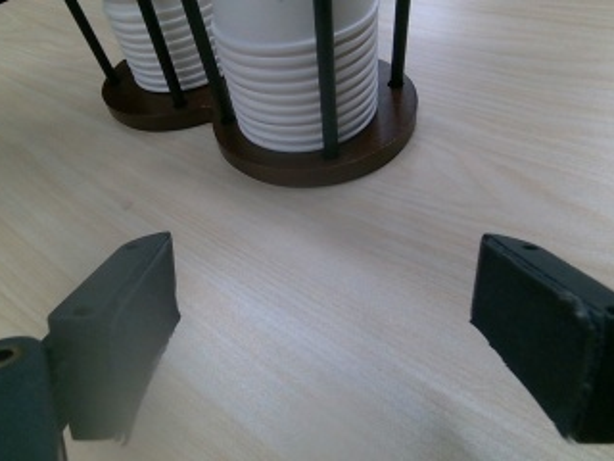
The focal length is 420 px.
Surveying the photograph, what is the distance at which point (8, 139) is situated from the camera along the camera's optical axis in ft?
0.84

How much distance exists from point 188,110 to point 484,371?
0.630 feet

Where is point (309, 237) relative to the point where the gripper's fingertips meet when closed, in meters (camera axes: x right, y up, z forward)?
(-0.002, 0.004, 0.064)

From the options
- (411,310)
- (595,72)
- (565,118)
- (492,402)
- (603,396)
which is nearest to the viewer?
(603,396)

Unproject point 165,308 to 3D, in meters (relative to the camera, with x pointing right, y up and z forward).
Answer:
(-0.030, -0.017, 0.089)

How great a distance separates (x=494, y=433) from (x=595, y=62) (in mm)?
213

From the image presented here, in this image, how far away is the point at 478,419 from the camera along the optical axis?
0.408 ft

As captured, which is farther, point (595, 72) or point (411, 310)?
point (595, 72)

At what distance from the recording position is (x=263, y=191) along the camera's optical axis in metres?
0.20

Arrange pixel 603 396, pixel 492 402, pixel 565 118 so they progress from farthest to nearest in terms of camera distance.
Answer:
pixel 565 118 > pixel 492 402 > pixel 603 396

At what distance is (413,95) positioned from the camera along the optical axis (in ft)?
0.71

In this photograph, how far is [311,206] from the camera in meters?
0.19

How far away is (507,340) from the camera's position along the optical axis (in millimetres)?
89

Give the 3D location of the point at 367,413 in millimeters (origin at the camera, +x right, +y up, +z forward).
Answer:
(18, -56, 128)

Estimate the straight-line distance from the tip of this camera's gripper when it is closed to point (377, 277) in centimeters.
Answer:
5.4

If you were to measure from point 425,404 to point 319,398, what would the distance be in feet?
0.11

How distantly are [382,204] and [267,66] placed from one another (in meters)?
0.07

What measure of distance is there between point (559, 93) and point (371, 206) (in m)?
0.12

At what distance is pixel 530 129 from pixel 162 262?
0.620 feet

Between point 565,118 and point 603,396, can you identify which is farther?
point 565,118

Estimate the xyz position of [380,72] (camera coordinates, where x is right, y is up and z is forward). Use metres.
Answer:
(0.041, 0.088, 0.234)

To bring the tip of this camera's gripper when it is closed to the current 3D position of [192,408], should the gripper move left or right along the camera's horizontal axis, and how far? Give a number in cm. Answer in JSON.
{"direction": "left", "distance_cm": 4.1}

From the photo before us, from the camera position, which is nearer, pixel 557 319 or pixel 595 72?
pixel 557 319

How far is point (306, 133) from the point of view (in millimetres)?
185

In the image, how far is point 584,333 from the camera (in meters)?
0.07

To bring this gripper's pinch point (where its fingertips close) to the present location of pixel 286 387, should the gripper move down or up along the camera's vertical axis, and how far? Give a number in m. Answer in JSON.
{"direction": "down", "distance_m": 0.045}

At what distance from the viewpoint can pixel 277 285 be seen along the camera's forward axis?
162mm
